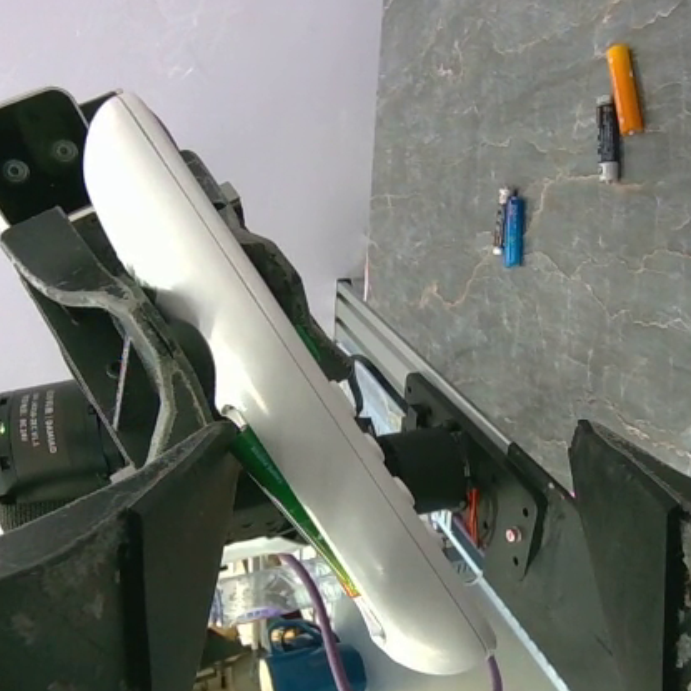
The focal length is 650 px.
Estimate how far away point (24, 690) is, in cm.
6.6
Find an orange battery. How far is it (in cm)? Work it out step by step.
Position in the image: (625, 94)
Edges: (616, 44), (632, 134)
Size in the image = √((632 − 616)² + (134 − 44)²) = 91 px
True size ≈ 4.5 cm
Distance from the camera = focal length × true size / size in the image = 650 × 4.5 / 91 = 32.1 cm
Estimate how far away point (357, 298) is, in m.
0.693
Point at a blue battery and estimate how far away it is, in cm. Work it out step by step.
Position in the image: (513, 207)
Edges: (513, 195), (513, 265)
Size in the image = 265 − 195 = 70 px
True size ≈ 4.3 cm
Distance from the camera = focal length × true size / size in the image = 650 × 4.3 / 70 = 39.9 cm
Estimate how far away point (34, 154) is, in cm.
22.9
